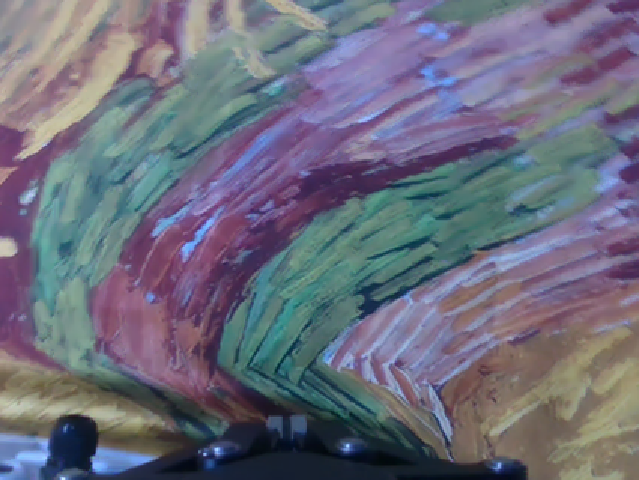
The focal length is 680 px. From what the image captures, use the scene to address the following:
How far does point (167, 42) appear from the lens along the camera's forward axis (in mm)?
427

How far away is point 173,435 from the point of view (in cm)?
40.2

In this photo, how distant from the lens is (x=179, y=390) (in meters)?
0.424

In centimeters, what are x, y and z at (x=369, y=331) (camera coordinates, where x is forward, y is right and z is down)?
(42.2, 3.1, 5.7)

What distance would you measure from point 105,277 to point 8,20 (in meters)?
0.175

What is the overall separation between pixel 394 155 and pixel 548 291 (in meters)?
0.125

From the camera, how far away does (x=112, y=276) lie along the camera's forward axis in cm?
42.8

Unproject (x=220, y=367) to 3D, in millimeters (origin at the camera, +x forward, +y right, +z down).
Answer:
(425, -63, 80)

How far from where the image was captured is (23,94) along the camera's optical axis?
1.407 ft

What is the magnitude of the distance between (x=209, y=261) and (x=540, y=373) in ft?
0.705

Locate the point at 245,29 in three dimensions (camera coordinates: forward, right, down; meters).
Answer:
(0.425, -0.046, -0.132)

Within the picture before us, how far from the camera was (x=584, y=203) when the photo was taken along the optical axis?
419mm

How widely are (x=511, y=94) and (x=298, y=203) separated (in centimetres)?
14.7

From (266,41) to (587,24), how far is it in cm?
19.5

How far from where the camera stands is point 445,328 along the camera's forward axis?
16.57 inches

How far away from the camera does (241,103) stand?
42.6 centimetres

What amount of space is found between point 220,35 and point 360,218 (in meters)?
0.145

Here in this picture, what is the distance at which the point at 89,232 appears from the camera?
0.428 m
